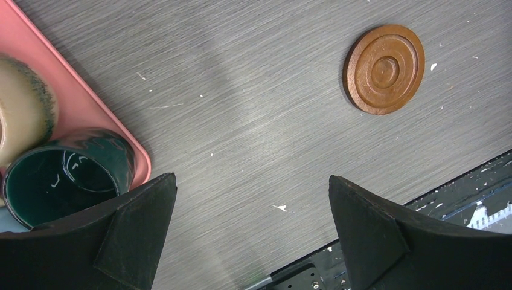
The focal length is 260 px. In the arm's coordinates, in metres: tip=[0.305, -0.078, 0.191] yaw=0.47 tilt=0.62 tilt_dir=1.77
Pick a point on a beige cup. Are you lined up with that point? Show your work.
Beige cup: at (21, 111)
Spot straight below the gripper: (225, 121)
Offset right in the image ≈ -0.168 m
Offset up in the image ≈ 0.028 m
Image right, in the arm's axes = (cos(yaw), sin(yaw)) = (cos(0.47), sin(0.47)) = (0.892, 0.453)
Image up, in the arm's axes = (-sin(yaw), cos(yaw)) = (-0.453, 0.892)
Move = offset right * image right + offset up * image up = -0.168 * (0.892, 0.453) + 0.028 * (-0.453, 0.892) = (-0.163, -0.051) m
New position = tip + move = (0.305, -0.078) + (-0.163, -0.051) = (0.142, -0.129) m
Length of the move = sqrt((-0.163)^2 + (-0.051)^2) = 0.171 m
Lined up (within 0.02 m)? 0.171 >= 0.02, so no
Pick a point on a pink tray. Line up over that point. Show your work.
Pink tray: at (91, 115)
Spot straight below the gripper: (225, 121)
Offset right in the image ≈ -0.148 m
Offset up in the image ≈ 0.012 m
Image right, in the arm's axes = (cos(yaw), sin(yaw)) = (cos(0.47), sin(0.47)) = (0.892, 0.453)
Image up, in the arm's axes = (-sin(yaw), cos(yaw)) = (-0.453, 0.892)
Move = offset right * image right + offset up * image up = -0.148 * (0.892, 0.453) + 0.012 * (-0.453, 0.892) = (-0.137, -0.056) m
New position = tip + move = (0.305, -0.078) + (-0.137, -0.056) = (0.168, -0.134) m
Length of the move = sqrt((-0.137)^2 + (-0.056)^2) = 0.148 m
Already lined up (within 0.02 m)? 0.148 >= 0.02, so no
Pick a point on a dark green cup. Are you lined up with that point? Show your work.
Dark green cup: at (61, 182)
Spot straight below the gripper: (225, 121)
Offset right in the image ≈ -0.181 m
Offset up in the image ≈ -0.055 m
Image right, in the arm's axes = (cos(yaw), sin(yaw)) = (cos(0.47), sin(0.47)) = (0.892, 0.453)
Image up, in the arm's axes = (-sin(yaw), cos(yaw)) = (-0.453, 0.892)
Move = offset right * image right + offset up * image up = -0.181 * (0.892, 0.453) + (-0.055) * (-0.453, 0.892) = (-0.137, -0.131) m
New position = tip + move = (0.305, -0.078) + (-0.137, -0.131) = (0.168, -0.209) m
Length of the move = sqrt((-0.137)^2 + (-0.131)^2) = 0.190 m
Lined up (within 0.02 m)? 0.190 >= 0.02, so no
